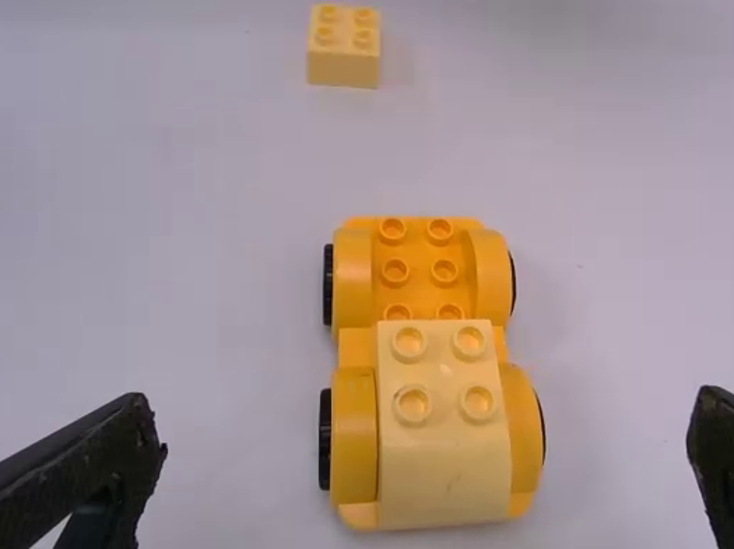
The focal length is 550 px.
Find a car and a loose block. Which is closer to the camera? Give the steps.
Car: at (420, 271), depth ≈ 18.0 cm
Loose block: at (343, 48), depth ≈ 24.2 cm
Comparison: 18.0 < 24.2
Closer to the camera: car
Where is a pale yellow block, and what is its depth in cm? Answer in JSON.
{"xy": [443, 439], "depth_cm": 13.3}
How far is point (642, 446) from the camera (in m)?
0.177
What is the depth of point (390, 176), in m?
0.228
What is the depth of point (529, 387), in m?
0.151
